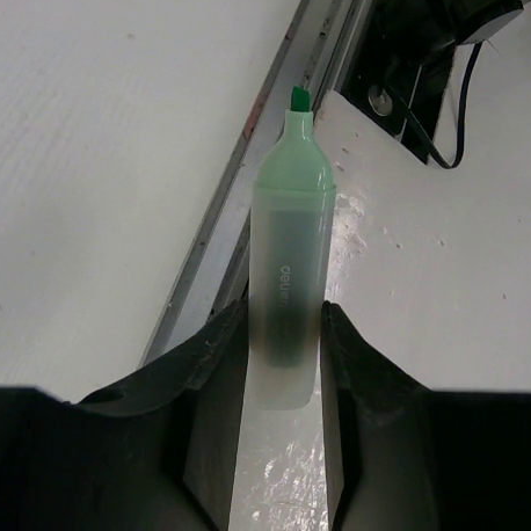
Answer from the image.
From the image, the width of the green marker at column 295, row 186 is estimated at 2.3 cm.
